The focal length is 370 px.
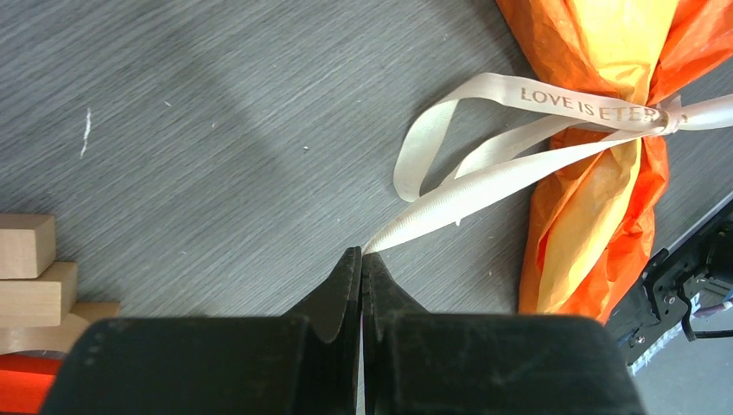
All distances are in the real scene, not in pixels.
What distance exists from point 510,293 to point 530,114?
0.156m

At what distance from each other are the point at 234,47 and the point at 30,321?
17.2 cm

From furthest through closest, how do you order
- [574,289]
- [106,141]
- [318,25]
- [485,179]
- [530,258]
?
[530,258] > [574,289] > [318,25] > [106,141] > [485,179]

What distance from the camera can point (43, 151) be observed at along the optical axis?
18.5cm

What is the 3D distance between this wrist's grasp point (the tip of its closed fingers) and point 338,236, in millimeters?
109

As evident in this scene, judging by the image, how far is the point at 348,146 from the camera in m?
0.242

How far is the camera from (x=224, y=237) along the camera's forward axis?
0.752 ft

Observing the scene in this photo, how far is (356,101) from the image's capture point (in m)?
0.236

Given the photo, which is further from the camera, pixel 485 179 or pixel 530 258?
pixel 530 258

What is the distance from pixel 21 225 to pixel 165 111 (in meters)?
0.086

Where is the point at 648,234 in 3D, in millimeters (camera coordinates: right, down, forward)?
(218, 20, 285)

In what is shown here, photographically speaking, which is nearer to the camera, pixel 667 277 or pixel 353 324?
pixel 353 324

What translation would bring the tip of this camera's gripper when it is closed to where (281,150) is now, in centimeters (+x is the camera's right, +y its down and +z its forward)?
(-4.9, -5.4, 7.8)

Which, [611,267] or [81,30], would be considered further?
[611,267]

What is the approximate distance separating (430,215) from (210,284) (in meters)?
0.152

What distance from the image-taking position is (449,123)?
0.263 meters

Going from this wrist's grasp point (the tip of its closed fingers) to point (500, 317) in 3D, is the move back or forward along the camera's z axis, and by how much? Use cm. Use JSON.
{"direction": "back", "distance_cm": 11.5}

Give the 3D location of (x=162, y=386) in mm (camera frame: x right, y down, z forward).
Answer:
(-17, 15, 30)

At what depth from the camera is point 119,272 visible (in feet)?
0.699

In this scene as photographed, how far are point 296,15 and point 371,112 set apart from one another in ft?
0.232

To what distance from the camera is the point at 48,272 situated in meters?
0.187

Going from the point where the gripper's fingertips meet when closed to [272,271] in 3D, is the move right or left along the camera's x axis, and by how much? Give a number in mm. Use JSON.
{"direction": "left", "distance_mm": 59}

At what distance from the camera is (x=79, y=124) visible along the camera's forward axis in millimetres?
188

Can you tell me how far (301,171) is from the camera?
235mm

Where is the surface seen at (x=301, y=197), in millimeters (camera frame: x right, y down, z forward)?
(-42, -7, 240)

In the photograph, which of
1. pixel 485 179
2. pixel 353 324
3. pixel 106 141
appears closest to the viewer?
pixel 353 324

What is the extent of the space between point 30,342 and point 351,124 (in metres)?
0.213
